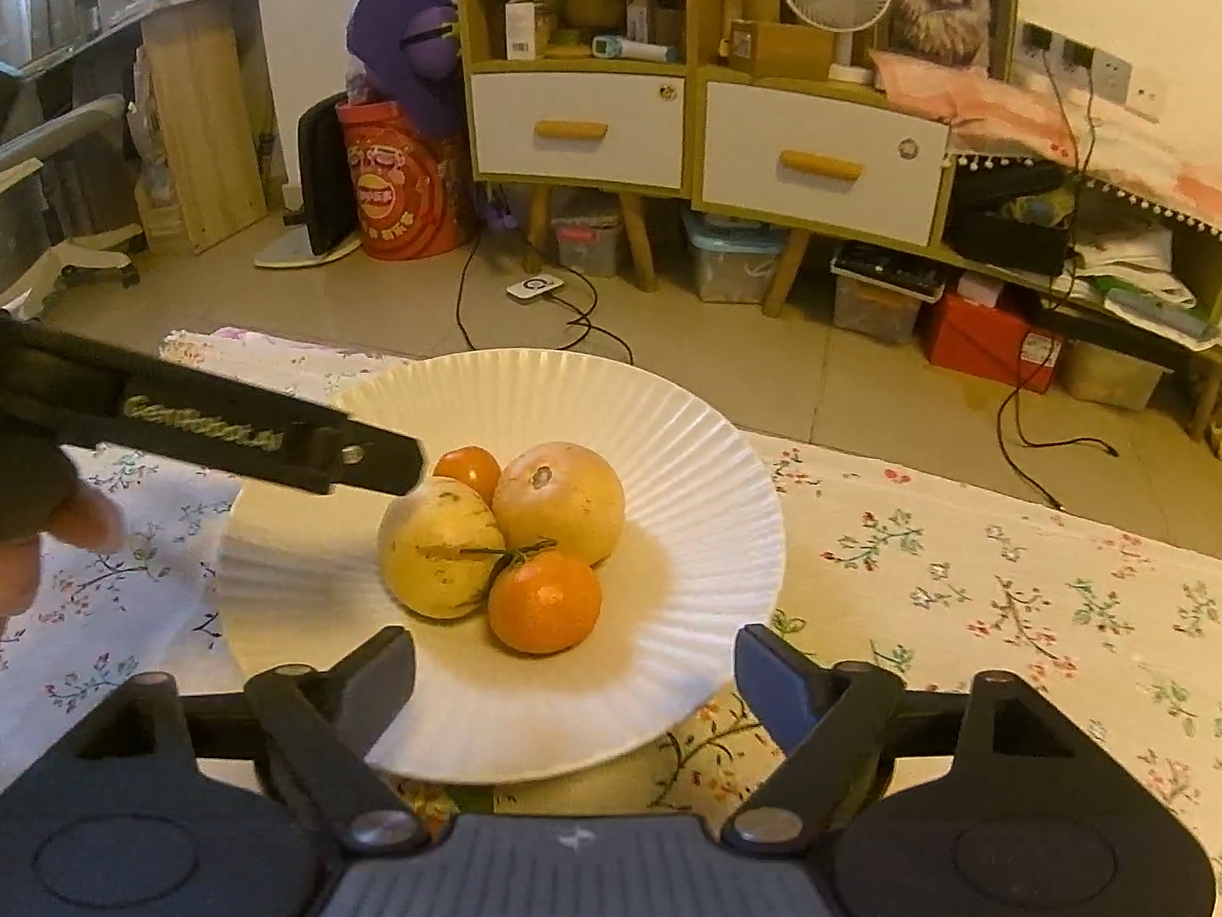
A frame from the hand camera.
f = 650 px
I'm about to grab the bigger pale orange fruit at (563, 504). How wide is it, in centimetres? The true width of the bigger pale orange fruit at (563, 504) is 4.8 cm.
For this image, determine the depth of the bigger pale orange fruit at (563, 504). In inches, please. The bigger pale orange fruit at (563, 504) has a depth from the camera of 9.1 in.
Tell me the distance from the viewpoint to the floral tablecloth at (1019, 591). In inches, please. In camera coordinates, the floral tablecloth at (1019, 591) has a depth of 9.4 in.
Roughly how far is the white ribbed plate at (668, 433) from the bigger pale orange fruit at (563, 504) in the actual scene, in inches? Measured point to point, the white ribbed plate at (668, 433) and the bigger pale orange fruit at (563, 504) are 2.7 in apart.
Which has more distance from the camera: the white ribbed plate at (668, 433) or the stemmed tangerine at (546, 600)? Of the stemmed tangerine at (546, 600) and the white ribbed plate at (668, 433), the one farther from the camera is the white ribbed plate.
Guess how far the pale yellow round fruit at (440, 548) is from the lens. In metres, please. The camera sees the pale yellow round fruit at (440, 548) at a depth of 0.213 m.
